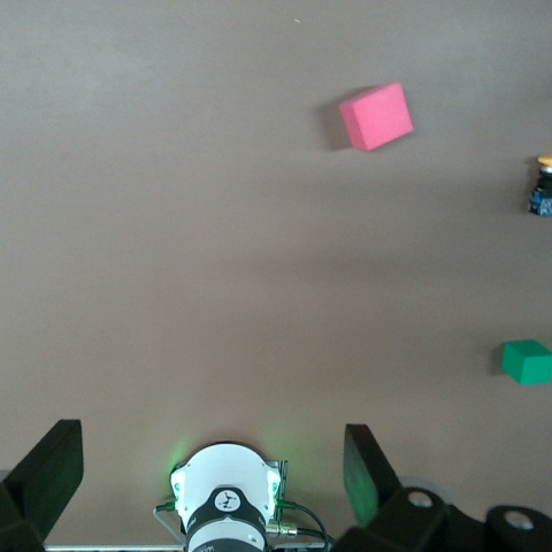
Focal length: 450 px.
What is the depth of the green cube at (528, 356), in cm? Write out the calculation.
Real size ≈ 6.8 cm
Endpoints: (528, 340), (528, 384)
Size in pixels = 384 - 340 = 44 px
Depth = focal length · real size / size in pixels = 450 · 6.8 / 44 = 69.5 cm
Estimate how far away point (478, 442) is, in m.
0.779
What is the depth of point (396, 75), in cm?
56.6
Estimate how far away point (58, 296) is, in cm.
64.6
